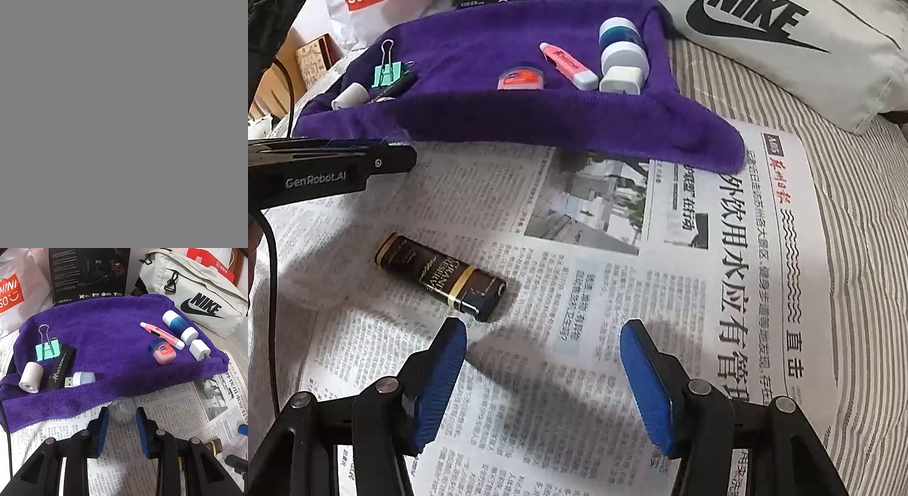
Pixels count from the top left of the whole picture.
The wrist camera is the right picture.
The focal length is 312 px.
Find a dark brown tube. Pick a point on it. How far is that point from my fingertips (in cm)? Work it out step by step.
Where the fingertips would meet: pixel (546, 331), depth ≈ 12.9 cm
Dark brown tube: pixel (441, 278), depth ≈ 14.4 cm
Ahead = object depth − fingertip depth = 14.4 − 12.9 = 1.5 cm
Right of the fingertips ≈ -5.0 cm
Down from the fingertips ≈ -2.1 cm
Straight-line distance = √(ahead² + right² + down²) = √(1.5² + (-5.0)² + (-2.1)²) = 5.6 cm
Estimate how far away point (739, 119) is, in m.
0.190
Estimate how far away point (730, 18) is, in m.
0.192
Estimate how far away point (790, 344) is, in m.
0.110
